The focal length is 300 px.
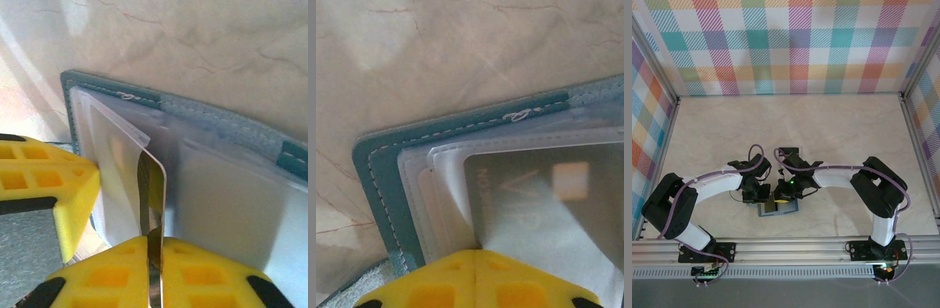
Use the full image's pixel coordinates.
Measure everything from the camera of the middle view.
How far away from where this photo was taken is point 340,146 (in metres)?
0.075

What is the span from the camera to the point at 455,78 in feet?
0.244

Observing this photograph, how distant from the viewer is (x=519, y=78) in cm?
7.8

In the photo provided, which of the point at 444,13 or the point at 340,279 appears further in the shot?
the point at 340,279

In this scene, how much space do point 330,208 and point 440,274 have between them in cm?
3.5

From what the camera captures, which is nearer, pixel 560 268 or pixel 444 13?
pixel 444 13

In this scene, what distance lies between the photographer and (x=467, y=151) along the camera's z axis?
2.98 inches

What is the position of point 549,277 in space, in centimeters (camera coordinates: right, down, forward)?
(1.9, 2.9, 7.2)

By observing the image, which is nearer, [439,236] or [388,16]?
[388,16]

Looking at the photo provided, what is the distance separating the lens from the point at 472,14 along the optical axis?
6.9 cm

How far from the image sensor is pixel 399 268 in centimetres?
9.2

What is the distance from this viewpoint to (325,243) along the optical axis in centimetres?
8.7

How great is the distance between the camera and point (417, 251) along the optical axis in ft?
0.294

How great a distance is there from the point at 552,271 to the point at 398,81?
2.86 inches

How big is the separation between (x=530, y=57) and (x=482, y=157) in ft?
0.092

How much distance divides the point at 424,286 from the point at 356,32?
0.059m

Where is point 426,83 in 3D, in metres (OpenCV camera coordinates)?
(-0.011, -0.017, 0.073)

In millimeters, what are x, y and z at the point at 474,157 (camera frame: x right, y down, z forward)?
(1, 1, 76)

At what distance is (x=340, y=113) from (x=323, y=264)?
4.8 cm

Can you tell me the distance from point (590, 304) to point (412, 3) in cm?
7.3

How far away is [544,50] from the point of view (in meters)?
0.077
